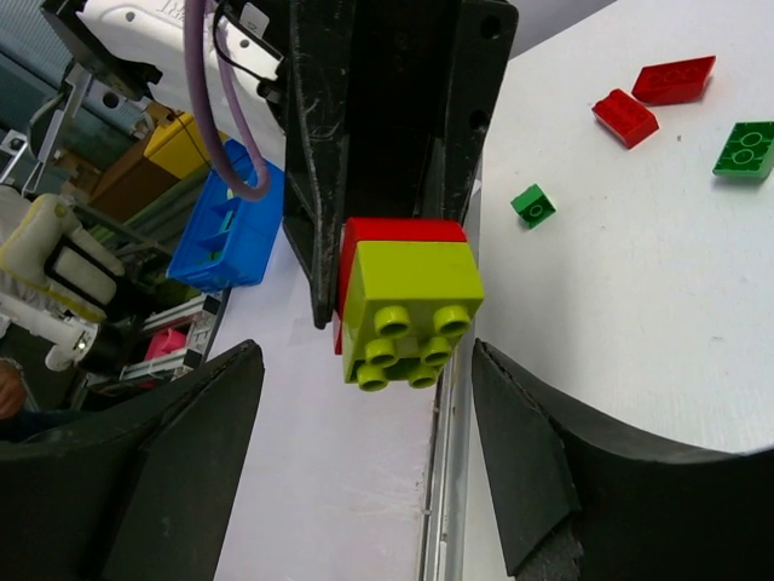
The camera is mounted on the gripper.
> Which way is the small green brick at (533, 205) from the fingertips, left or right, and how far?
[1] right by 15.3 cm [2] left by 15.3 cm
1
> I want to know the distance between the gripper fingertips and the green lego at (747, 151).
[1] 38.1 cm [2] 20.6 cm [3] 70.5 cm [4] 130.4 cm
1
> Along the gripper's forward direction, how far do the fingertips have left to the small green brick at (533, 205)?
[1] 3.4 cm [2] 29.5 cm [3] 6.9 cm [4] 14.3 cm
2
